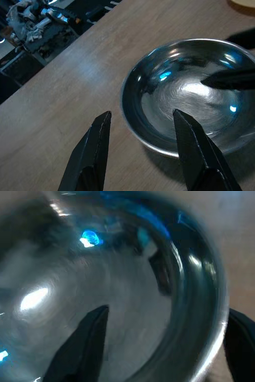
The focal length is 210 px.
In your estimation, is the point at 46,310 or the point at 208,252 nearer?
the point at 208,252

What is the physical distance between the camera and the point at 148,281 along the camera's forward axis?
14.9 centimetres

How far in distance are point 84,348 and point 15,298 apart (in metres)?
0.118

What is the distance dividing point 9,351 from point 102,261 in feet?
0.301

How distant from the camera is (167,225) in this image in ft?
0.465

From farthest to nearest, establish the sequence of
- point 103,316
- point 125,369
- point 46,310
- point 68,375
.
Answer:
point 46,310
point 125,369
point 103,316
point 68,375

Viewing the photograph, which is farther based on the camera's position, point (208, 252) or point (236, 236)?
point (236, 236)

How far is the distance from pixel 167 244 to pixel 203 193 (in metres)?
0.097

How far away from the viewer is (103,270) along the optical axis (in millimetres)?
165

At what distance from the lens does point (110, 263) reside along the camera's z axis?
6.47 inches

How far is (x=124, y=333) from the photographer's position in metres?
0.139

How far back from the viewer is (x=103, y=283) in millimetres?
161

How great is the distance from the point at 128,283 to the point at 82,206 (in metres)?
0.075

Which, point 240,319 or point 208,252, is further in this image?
point 208,252

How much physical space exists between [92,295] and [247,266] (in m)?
0.120

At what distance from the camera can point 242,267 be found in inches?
5.83

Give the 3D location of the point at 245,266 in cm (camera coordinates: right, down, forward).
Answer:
(8.9, -1.6, 14.8)

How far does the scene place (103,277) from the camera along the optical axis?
16.3 centimetres

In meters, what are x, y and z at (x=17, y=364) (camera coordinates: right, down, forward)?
(-0.073, 0.052, 0.140)

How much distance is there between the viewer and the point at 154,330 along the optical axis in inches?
5.21

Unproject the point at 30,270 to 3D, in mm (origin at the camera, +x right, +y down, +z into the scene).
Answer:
(-80, -13, 173)

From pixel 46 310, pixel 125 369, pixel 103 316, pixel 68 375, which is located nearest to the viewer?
pixel 68 375
